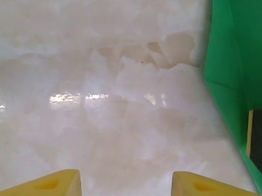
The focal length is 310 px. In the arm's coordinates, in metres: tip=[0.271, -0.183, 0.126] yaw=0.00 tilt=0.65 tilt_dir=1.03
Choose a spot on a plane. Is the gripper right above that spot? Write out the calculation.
Plane: at (261, 41)
Where the gripper would land: (64, 140)
Offset right in the picture ≈ 0.155 m
Offset up in the picture ≈ 0.074 m
Picture right, in the arm's axes = (cos(yaw), sin(yaw)) = (cos(0.00), sin(0.00)) = (1.000, 0.000)
Picture up, in the arm's axes = (-sin(yaw), cos(yaw)) = (0.000, 1.000)
Move = offset right · picture right + offset up · picture up = 0.155 · (1.000, 0.000) + 0.074 · (0.000, 1.000) = (0.155, 0.074) m
Goal = tip + move = (0.271, -0.183) + (0.155, 0.074) = (0.426, -0.109) m
Length of the move = √(0.155² + 0.074²) = 0.172 m
Lined up (within 0.02 m)? 0.172 ≥ 0.02, so no
